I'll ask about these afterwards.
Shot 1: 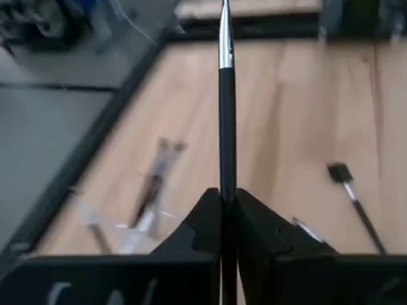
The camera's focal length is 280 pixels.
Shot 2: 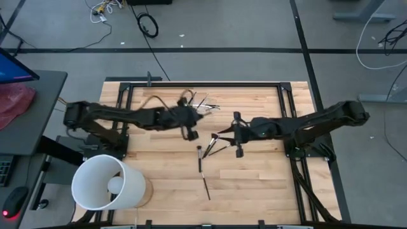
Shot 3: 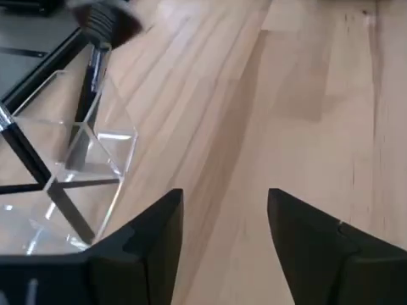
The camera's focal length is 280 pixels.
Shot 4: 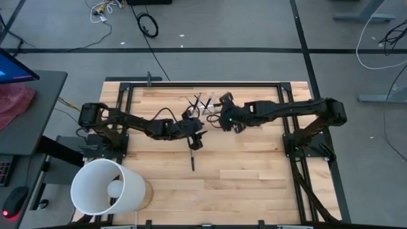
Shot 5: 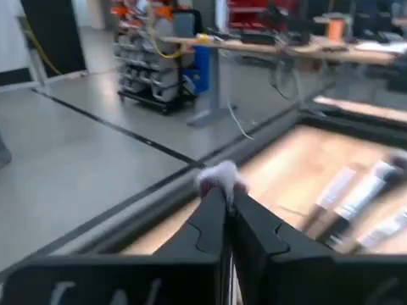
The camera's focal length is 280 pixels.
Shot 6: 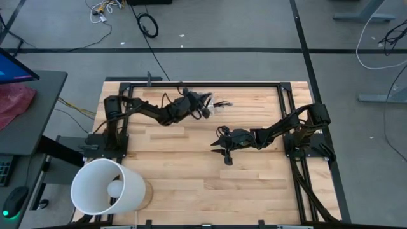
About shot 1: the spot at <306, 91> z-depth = 41.2 cm.
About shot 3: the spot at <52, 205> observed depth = 24.9 cm.
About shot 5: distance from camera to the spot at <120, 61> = 320.7 cm.
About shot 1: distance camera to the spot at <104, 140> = 44.8 cm.
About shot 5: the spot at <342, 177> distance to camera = 35.7 cm.
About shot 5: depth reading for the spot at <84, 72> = 429.7 cm.
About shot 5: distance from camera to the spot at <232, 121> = 273.7 cm.
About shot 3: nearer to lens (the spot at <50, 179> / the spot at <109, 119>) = The spot at <50, 179>.
